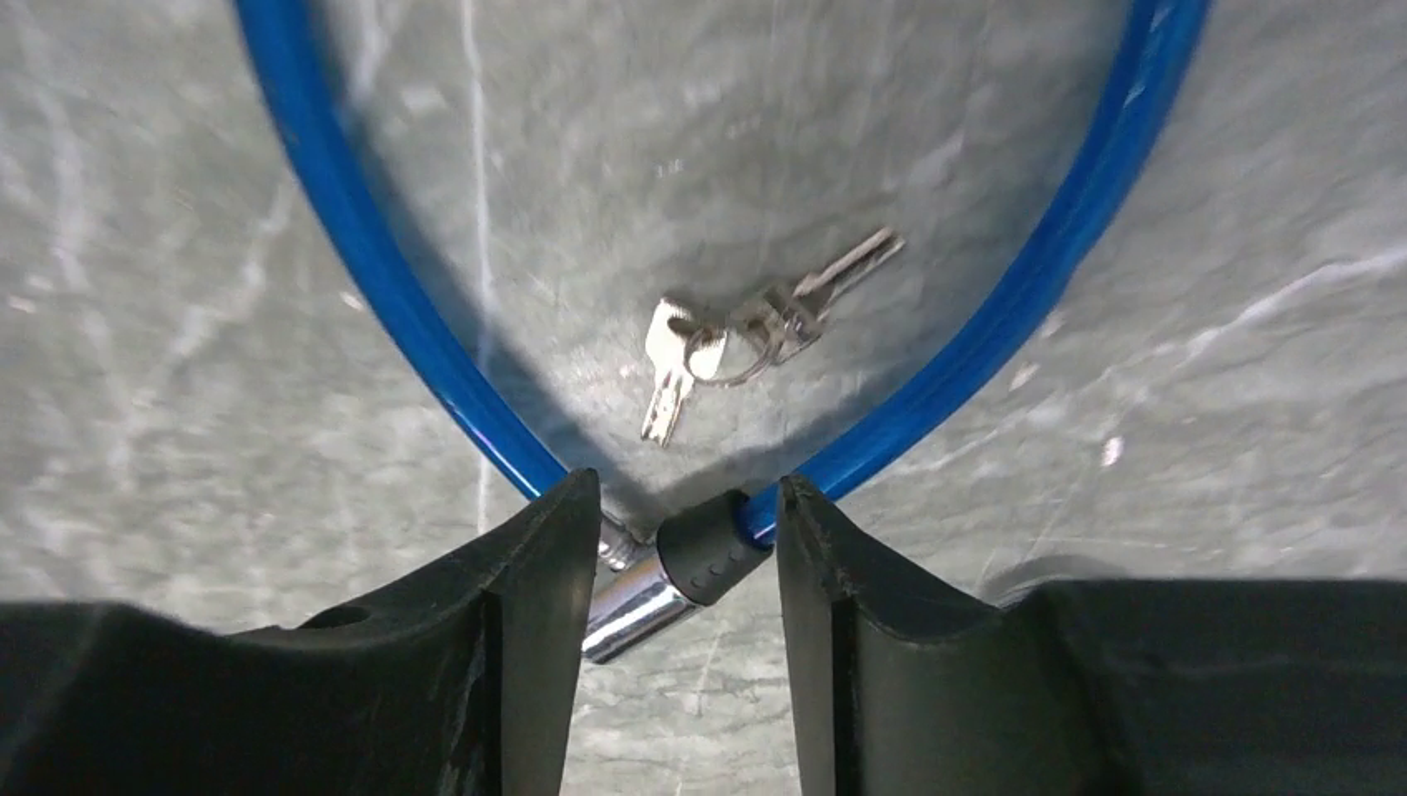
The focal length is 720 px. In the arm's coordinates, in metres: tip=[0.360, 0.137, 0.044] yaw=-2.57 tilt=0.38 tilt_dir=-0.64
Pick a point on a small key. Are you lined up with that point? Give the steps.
Small key: at (671, 324)
Where the gripper would land: (713, 403)
Offset right in the image ≈ -0.009 m
Offset up in the image ≈ 0.021 m
Image right, in the arm's axes = (cos(yaw), sin(yaw)) = (cos(-2.57), sin(-2.57)) = (-0.841, -0.541)
Image up, in the arm's axes = (-sin(yaw), cos(yaw)) = (0.541, -0.841)
Move = offset right * image right + offset up * image up = -0.009 * (-0.841, -0.541) + 0.021 * (0.541, -0.841) = (0.019, -0.013) m
Target = tip + move = (0.360, 0.137) + (0.019, -0.013) = (0.379, 0.124) m
Distance to move = sqrt(0.019^2 + (-0.013)^2) = 0.023 m
Lined up (within 0.02 m)? 0.023 >= 0.02, so no
